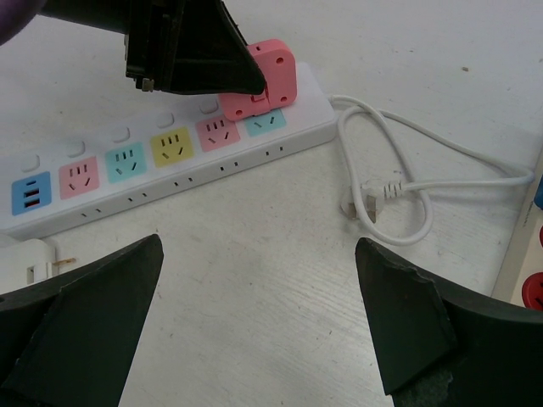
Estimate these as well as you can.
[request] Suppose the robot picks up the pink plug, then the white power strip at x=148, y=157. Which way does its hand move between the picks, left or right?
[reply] left
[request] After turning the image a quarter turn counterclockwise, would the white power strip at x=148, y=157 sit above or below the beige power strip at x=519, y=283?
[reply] below
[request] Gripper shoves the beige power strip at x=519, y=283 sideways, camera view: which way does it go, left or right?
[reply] right
